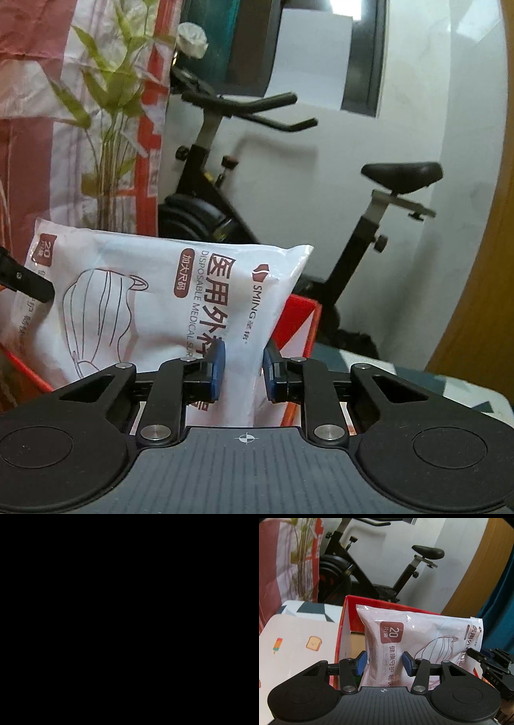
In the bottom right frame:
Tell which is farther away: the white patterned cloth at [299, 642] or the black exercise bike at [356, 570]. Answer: The black exercise bike.
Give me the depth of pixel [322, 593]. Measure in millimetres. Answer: Its depth is about 807 mm.
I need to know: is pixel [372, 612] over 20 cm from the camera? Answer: No
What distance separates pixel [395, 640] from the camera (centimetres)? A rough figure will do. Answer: That's 14 cm.
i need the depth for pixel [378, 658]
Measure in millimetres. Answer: It's 140 mm away.
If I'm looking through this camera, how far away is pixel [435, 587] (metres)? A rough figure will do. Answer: 0.89 m or so.
